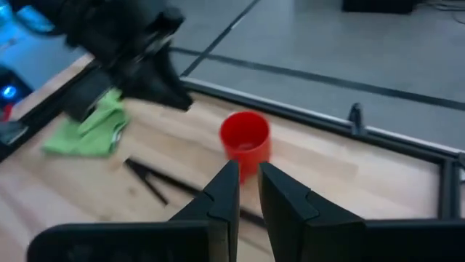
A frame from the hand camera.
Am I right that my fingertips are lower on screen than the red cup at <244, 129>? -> yep
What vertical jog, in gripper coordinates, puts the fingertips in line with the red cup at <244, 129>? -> 0.102 m down
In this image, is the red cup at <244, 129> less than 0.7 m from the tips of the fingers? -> yep
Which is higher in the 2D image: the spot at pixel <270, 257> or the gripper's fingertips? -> the gripper's fingertips
